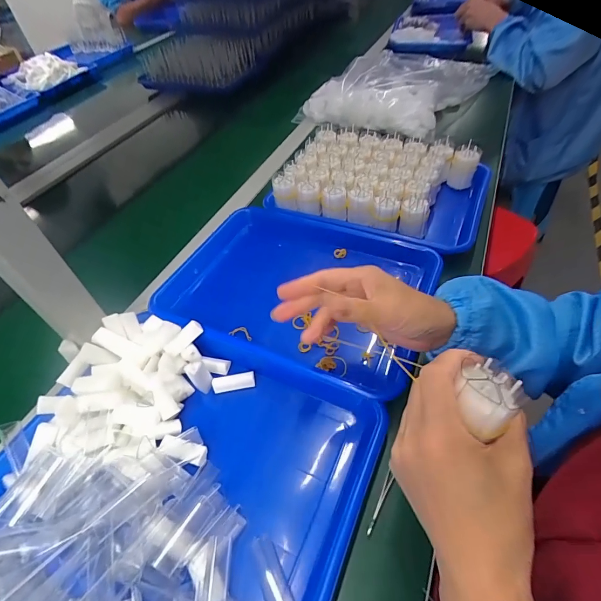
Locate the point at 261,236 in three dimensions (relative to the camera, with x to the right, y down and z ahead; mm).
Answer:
(-61, -101, 574)

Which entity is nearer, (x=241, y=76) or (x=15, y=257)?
(x=15, y=257)

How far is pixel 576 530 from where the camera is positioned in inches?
8.99

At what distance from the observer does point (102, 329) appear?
1.362ft

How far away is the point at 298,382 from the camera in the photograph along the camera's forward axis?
400 mm

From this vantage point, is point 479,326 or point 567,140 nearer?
point 479,326

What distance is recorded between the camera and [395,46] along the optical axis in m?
1.115

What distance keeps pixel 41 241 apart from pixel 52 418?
0.180m

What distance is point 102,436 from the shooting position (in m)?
0.357

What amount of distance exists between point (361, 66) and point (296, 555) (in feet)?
3.571

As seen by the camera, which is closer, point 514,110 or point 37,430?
point 37,430

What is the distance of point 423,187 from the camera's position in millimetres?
531

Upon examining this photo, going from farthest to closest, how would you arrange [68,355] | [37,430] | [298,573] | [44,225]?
[44,225], [68,355], [37,430], [298,573]

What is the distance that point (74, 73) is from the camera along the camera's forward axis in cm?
119.0

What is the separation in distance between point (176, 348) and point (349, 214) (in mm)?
332

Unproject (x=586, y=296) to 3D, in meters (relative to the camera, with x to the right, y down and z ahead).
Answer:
(0.292, -0.004, 0.370)

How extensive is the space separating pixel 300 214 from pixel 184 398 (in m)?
0.323

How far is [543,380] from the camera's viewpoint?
0.334 metres

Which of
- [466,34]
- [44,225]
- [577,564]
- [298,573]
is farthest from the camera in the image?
[44,225]

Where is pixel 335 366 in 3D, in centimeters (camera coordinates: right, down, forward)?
(4.0, 7.5, 41.3)

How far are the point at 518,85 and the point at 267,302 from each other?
93.2 cm

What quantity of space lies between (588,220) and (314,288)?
1937mm

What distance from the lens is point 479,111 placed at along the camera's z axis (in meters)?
0.902
